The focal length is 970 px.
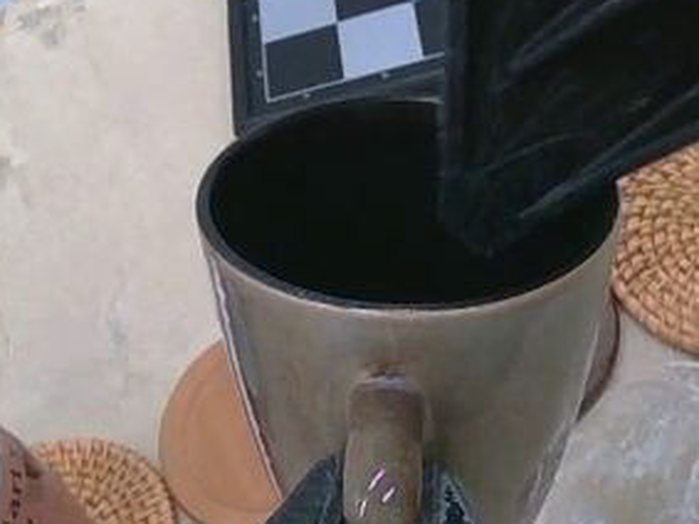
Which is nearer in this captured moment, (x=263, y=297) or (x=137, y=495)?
(x=263, y=297)

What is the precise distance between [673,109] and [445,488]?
0.208 feet

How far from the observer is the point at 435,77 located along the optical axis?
0.411 meters

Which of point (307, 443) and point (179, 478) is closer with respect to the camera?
point (307, 443)

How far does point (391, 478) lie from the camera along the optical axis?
0.119 m

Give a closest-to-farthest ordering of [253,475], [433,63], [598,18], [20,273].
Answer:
[598,18] < [253,475] < [433,63] < [20,273]

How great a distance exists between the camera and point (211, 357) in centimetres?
38.7

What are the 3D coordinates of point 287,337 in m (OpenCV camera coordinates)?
(-0.008, 0.011, 0.135)

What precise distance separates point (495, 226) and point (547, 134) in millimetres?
19

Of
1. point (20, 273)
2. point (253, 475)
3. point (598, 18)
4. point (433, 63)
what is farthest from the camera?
point (20, 273)

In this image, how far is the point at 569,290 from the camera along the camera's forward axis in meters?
0.135

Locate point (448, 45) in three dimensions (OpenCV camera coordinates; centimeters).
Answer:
(1.4, -3.1, 14.0)

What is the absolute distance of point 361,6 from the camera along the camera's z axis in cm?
44.7

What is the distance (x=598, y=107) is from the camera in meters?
0.141

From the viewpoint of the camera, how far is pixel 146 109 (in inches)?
18.97

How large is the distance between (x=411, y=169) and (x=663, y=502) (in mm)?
187

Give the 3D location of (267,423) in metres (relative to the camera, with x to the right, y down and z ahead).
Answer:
(-0.013, 0.026, 0.153)

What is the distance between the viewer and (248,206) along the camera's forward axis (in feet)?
0.549

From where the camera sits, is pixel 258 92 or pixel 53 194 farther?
pixel 53 194

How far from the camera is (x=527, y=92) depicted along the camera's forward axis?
0.467 ft

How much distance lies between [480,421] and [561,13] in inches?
2.32

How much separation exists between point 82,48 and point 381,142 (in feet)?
1.239

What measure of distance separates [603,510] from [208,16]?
0.321 metres
